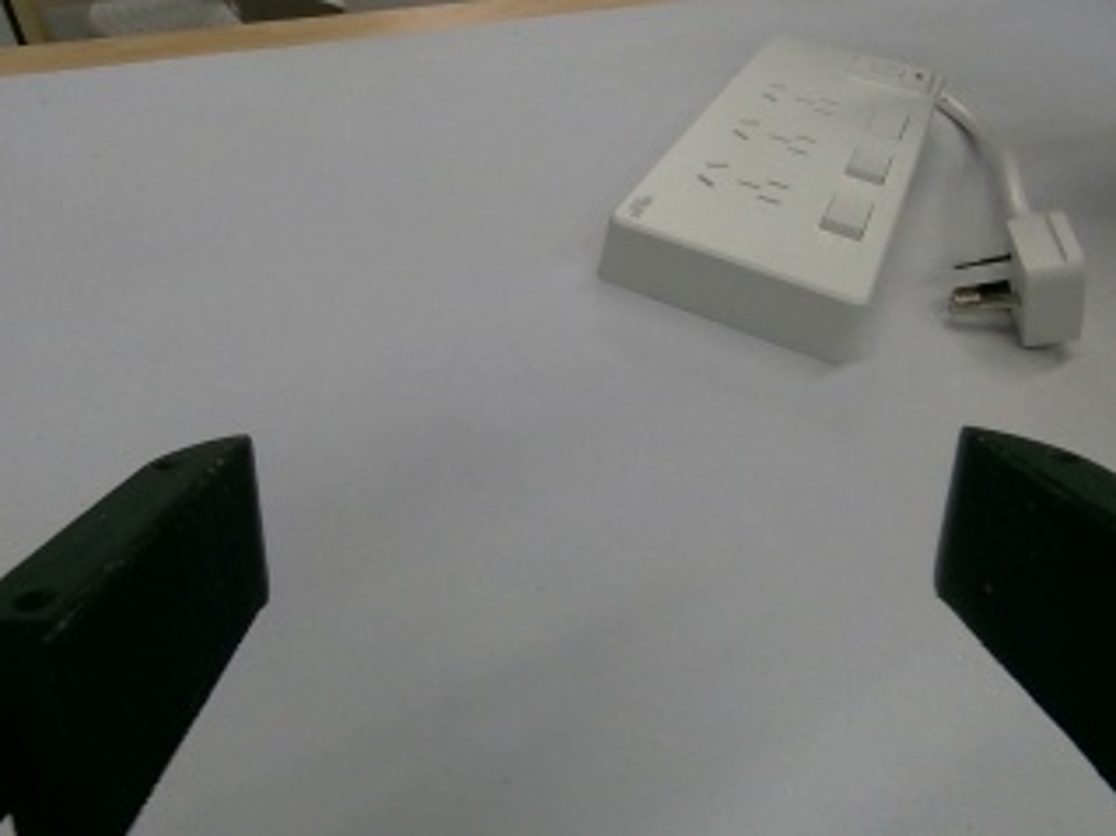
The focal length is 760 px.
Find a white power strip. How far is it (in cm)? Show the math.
Position in the image: (750, 229)
Edges: (671, 148), (894, 220)
Size in pixels = sqrt((894 - 671)**2 + (220 - 148)**2) = 234 px
Actual size ~ 8.3 cm
Depth = focal length * actual size / size in pixels = 760 * 8.3 / 234 = 27.0 cm
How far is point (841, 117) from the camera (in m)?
0.32
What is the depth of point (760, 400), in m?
0.23
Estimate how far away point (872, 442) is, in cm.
22.1
